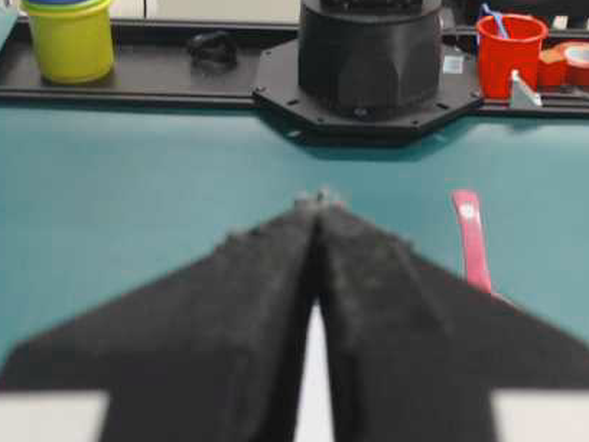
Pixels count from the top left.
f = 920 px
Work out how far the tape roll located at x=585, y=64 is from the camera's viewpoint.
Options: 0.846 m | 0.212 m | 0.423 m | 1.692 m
0.846 m
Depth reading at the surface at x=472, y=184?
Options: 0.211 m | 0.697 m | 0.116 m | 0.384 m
0.697 m
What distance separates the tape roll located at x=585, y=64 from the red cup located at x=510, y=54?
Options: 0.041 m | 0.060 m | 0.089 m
0.089 m
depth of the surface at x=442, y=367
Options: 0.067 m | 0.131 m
0.067 m
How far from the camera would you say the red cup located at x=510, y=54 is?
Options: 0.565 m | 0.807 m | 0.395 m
0.807 m
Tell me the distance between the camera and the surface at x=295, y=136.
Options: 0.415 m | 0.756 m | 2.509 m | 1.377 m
0.756 m
